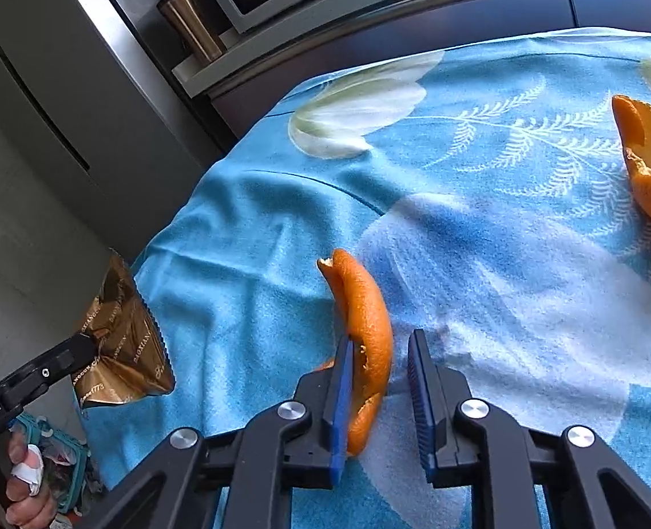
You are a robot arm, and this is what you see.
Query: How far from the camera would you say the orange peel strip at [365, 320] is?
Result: 0.121 m
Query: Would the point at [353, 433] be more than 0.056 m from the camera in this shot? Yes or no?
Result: yes
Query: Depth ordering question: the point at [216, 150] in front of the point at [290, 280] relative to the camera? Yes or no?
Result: no
